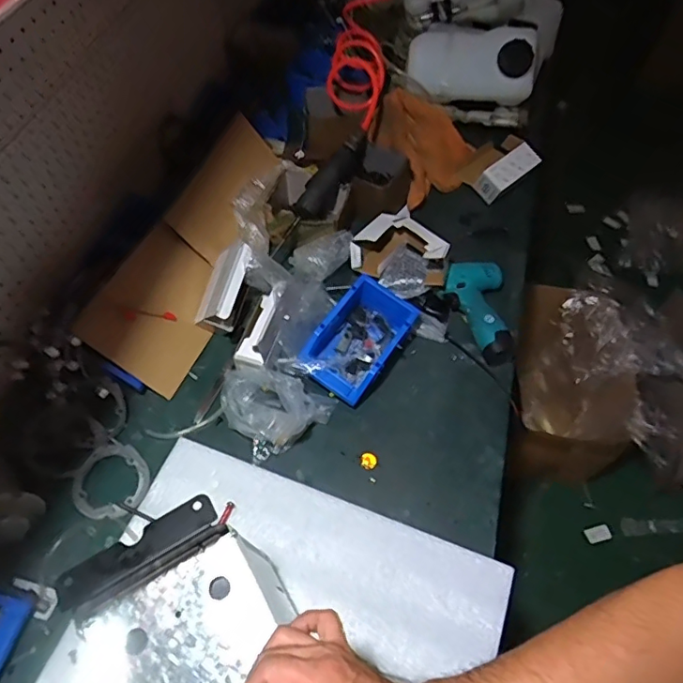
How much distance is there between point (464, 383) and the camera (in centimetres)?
88.2

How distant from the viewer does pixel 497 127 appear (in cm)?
114.1

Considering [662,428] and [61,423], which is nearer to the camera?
[61,423]

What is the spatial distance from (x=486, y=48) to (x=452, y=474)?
80.8 cm

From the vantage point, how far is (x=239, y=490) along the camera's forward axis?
0.767 meters

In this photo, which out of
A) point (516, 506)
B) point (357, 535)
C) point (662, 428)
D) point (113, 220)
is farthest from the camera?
point (516, 506)

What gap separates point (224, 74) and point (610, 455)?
4.110 ft

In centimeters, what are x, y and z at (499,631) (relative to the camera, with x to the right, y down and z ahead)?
(19.5, 35.8, 66.0)

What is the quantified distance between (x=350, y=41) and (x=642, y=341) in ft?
3.221

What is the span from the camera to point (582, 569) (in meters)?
1.408

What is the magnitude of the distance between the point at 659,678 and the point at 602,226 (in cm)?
196.6

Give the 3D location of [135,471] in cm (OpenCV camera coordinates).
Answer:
(-30.2, 19.1, 78.5)

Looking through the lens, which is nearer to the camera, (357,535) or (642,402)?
(357,535)

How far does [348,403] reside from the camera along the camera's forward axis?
2.756 ft

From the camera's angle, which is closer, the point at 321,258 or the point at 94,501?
the point at 94,501

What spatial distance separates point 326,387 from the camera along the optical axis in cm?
84.7

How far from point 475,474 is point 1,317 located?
72.3cm

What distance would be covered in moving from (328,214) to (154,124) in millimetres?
375

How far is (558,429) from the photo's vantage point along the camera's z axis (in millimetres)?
1577

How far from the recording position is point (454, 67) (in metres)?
1.081

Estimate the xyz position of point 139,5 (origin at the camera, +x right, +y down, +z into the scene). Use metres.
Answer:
(-0.339, -0.563, 0.896)

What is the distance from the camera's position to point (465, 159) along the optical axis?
1114 millimetres

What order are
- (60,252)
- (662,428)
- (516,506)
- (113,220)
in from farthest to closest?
1. (516,506)
2. (662,428)
3. (113,220)
4. (60,252)
